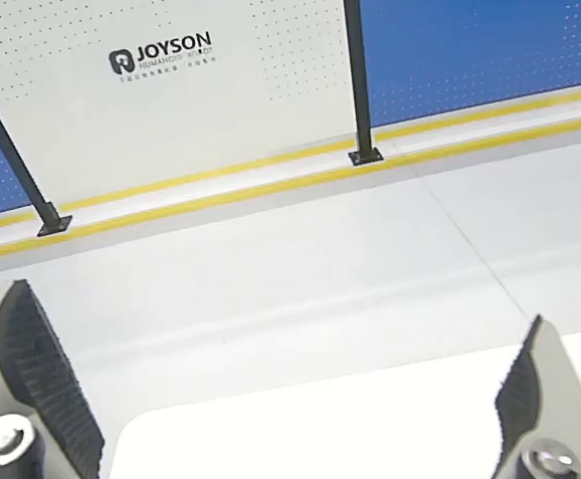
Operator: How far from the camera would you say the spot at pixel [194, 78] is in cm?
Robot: 198
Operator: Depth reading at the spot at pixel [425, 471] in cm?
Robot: 37
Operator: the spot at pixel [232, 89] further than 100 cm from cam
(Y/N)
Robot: Y
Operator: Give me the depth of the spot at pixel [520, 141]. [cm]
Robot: 203
